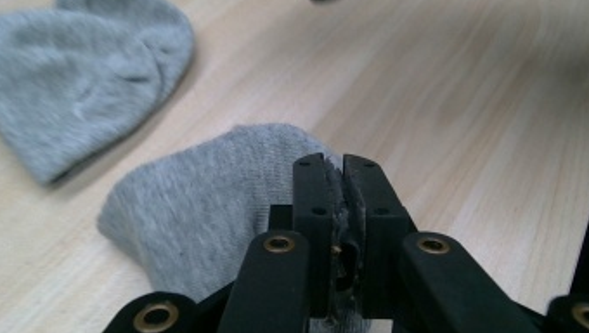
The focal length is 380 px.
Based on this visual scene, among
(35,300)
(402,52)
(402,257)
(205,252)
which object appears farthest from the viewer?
(402,52)

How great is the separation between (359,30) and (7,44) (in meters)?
0.153

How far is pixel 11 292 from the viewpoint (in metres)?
0.121

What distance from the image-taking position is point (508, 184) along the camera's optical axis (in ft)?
0.481

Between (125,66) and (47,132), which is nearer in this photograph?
(47,132)

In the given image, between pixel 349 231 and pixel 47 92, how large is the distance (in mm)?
133

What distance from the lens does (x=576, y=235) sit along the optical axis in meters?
0.136

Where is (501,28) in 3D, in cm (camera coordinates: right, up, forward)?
(11.1, 7.4, 19.9)

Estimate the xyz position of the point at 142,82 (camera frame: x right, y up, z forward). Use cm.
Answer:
(-6.4, 3.5, 15.9)

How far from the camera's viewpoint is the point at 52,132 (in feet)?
0.457

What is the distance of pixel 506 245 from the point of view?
133mm

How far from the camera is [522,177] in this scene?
0.489 ft

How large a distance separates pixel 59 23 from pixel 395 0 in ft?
0.545

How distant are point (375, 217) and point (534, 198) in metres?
0.103

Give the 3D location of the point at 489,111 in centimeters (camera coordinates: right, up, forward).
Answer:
(8.8, 2.5, 16.7)

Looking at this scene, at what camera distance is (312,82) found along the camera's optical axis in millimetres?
174

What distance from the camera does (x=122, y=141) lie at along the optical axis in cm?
15.3

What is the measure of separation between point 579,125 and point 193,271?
0.570 ft

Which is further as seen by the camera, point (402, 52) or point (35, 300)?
point (402, 52)

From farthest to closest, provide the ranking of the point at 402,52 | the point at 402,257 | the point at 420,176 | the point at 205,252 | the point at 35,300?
the point at 402,52 → the point at 420,176 → the point at 35,300 → the point at 205,252 → the point at 402,257

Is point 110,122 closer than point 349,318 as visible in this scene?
No

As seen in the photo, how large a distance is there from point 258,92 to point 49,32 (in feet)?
0.290

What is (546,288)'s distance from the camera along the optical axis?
0.411ft
